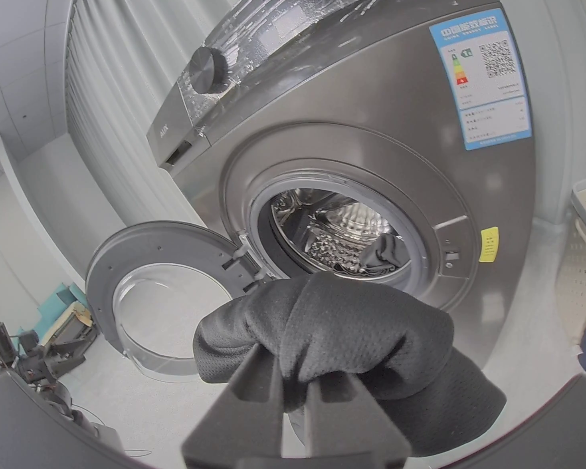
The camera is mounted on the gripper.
### Work out how far the spot at pixel (390,109) is from the camera's viewpoint. [centimetres]
15.8

### At what distance from the camera does the spot at pixel (184,271) appear? [centimetres]
41.6

### What's the range from the camera to the spot at pixel (254,53)? [centimetres]
16.4

### does the spot at pixel (254,276) sit closer to the lens than the spot at pixel (185,163) does
Write 1 for yes and 0 for no.
0

### At what distance from the camera does the spot at pixel (221,172) appear? [centimetres]
33.3

### Estimate depth: the spot at pixel (153,359). [centimetres]
45.6

### Can you estimate how far the spot at pixel (184,271) is from the spot at pixel (254,276)? [centimetres]
15.7

